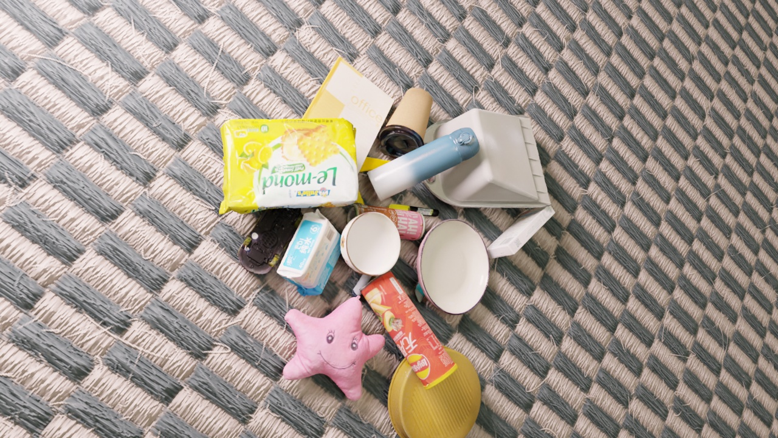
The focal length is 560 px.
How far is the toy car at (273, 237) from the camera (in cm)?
98.2
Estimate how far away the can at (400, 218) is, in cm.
108.2
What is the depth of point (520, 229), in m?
1.196
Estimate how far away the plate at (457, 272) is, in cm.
113.0
